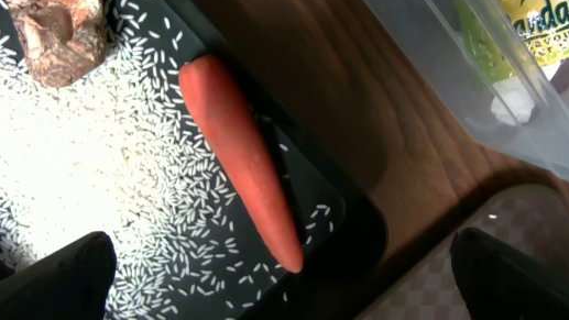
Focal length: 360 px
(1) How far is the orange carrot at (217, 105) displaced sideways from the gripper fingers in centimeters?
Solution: For the orange carrot at (217, 105): 3.4 cm left.
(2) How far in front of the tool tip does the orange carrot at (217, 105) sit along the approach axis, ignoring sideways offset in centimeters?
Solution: 9.7 cm from the fingertips.
